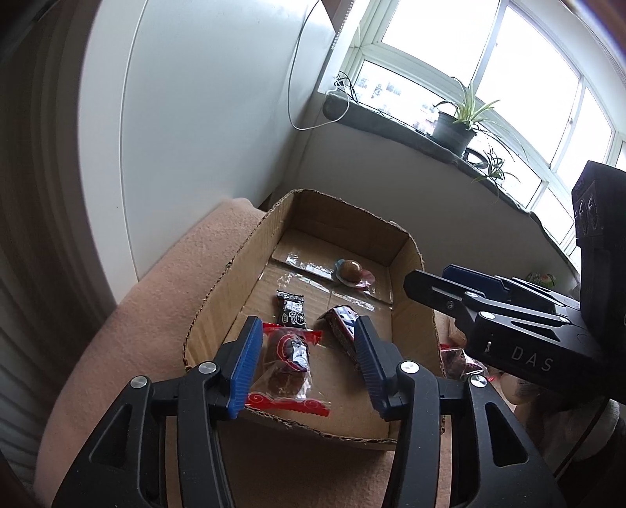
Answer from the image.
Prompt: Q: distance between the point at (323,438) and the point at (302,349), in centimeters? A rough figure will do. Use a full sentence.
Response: The direct distance between the point at (323,438) and the point at (302,349) works out to 7 centimeters.

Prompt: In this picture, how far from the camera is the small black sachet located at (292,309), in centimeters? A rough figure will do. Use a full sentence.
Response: Seen from the camera, the small black sachet located at (292,309) lies at a depth of 21 centimeters.

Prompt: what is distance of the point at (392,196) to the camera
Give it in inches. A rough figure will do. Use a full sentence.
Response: The camera sees the point at (392,196) at a depth of 28 inches.

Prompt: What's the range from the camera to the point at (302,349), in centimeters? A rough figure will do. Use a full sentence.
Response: The camera sees the point at (302,349) at a depth of 16 centimeters.

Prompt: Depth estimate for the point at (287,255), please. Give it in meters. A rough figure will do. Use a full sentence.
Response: The estimated depth of the point at (287,255) from the camera is 0.28 meters.

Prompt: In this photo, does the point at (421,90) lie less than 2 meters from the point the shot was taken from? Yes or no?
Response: yes

